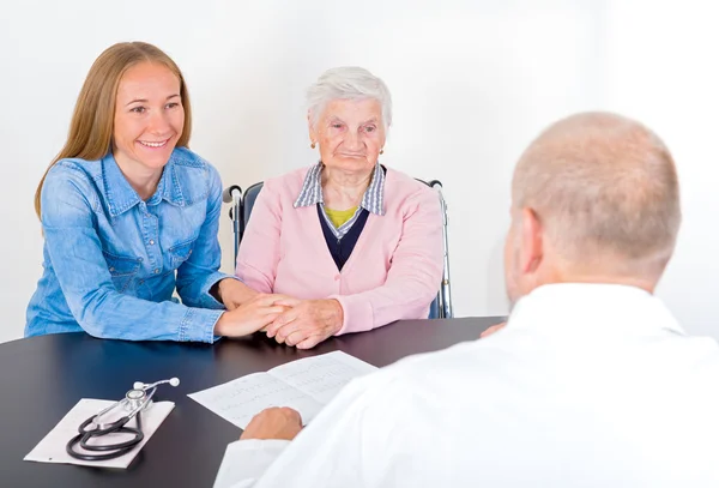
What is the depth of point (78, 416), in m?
1.302
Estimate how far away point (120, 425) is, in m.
1.302
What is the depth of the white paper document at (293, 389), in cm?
149.2
